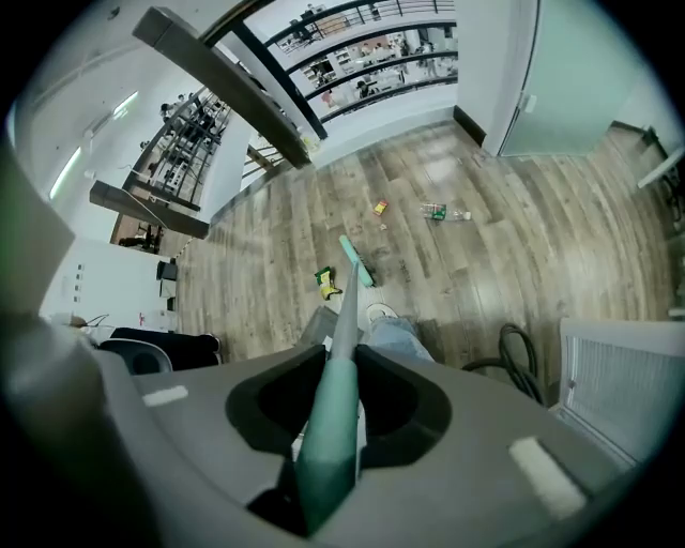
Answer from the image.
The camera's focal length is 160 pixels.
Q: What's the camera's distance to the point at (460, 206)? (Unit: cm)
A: 67.0
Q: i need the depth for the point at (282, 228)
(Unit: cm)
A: 108.1
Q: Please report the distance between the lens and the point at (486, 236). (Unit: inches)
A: 23.9
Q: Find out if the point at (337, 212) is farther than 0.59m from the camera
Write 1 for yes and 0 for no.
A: 1
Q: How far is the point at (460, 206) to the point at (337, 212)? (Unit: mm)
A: 665
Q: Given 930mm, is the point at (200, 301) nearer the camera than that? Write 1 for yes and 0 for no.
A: 0
